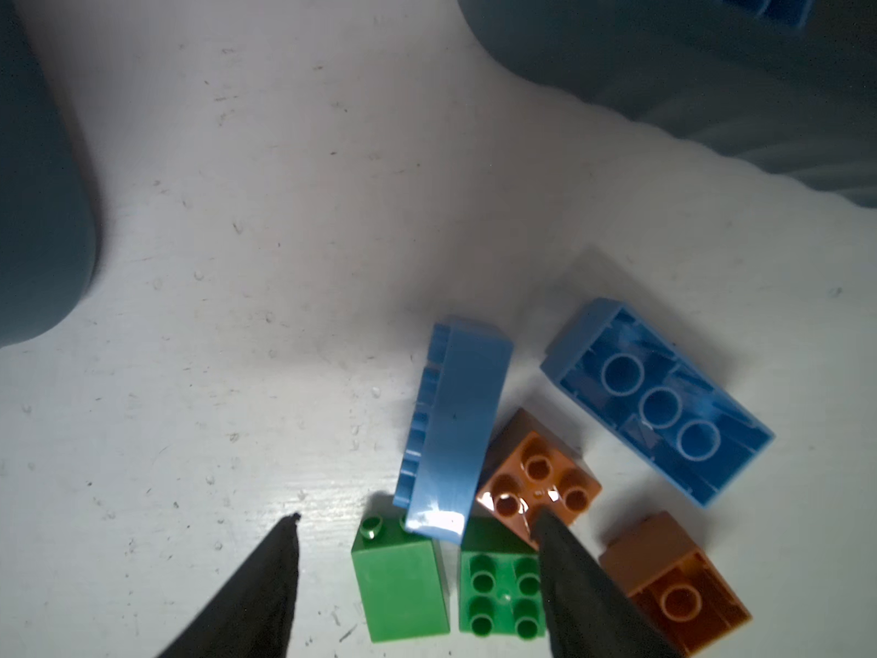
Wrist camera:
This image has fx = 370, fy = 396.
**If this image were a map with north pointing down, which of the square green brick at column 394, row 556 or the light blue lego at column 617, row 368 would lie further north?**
the square green brick

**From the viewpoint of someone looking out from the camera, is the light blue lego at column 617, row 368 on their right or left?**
right

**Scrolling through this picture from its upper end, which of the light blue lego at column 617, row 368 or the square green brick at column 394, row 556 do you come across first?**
the light blue lego

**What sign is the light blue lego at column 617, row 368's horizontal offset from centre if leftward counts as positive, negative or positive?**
negative

